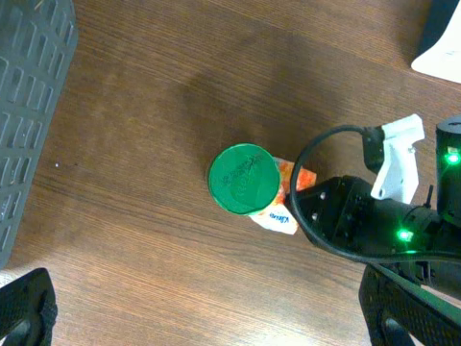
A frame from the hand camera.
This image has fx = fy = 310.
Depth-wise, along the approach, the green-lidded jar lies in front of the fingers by 0.186 m.
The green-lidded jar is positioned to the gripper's right.
